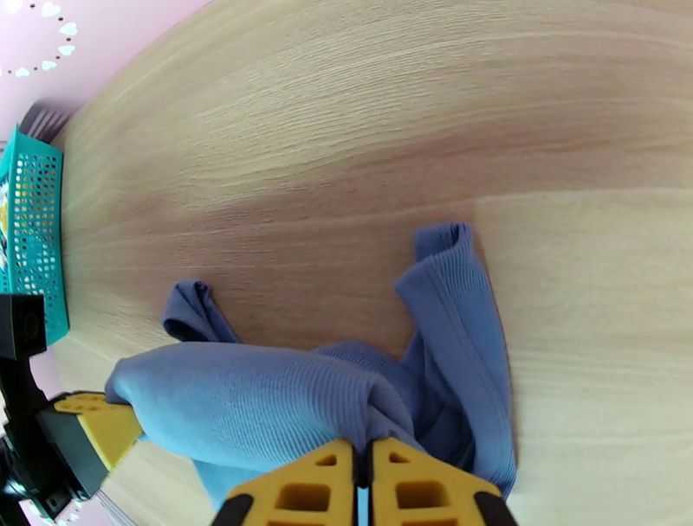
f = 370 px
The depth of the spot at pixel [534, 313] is 157 mm.
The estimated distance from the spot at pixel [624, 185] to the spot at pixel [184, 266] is 285 mm.
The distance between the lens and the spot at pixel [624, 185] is 131 mm.
